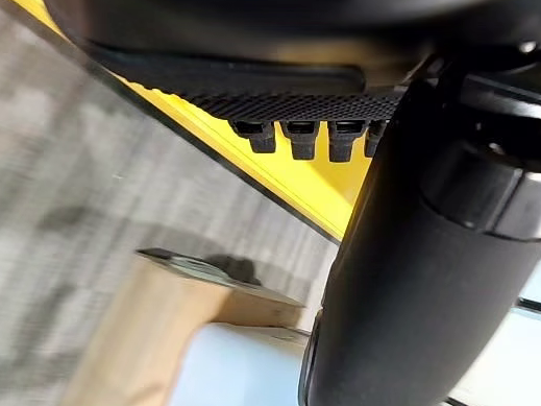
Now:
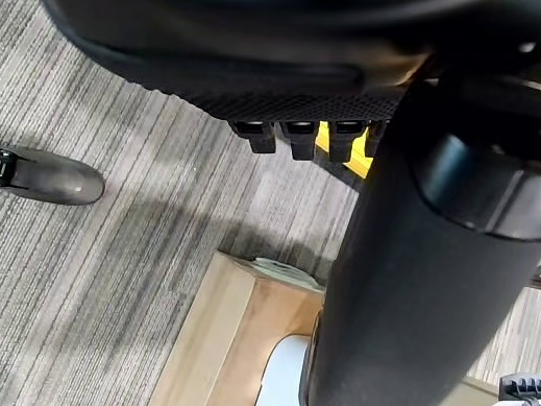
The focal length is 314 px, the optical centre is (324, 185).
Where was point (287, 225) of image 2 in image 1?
[203, 227]
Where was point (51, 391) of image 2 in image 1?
out of view
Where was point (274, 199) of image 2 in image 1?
[193, 204]
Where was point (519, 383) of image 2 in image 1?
hidden
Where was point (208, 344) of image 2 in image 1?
[131, 336]
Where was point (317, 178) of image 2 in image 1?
[233, 186]
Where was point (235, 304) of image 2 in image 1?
[158, 301]
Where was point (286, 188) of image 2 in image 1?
[204, 194]
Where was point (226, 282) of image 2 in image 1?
[148, 281]
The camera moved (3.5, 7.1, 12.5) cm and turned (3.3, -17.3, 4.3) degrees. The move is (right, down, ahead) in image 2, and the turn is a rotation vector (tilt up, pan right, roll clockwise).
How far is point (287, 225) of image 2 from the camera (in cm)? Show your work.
In image 1: (203, 227)
Lens distortion: small
Without the rotation = (203, 227) rotated by (-3.3, 17.3, -4.3) degrees = (306, 247)
Disparity in y = 247 − 225 = 22 px
Pixels from centre = 247 − 185 = 62 px
Depth = (focal length × move down − pixels from centre × move ahead) ÷ disparity = (314 × 7.1 − 62 × 12.5) ÷ 22 = (2229.4 − 775) ÷ 22 = 1454.4 ÷ 22 = 66.1 cm
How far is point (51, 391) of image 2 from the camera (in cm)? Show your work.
In image 1: out of view, so can't triangulate
Depth ≈ 46.3 cm
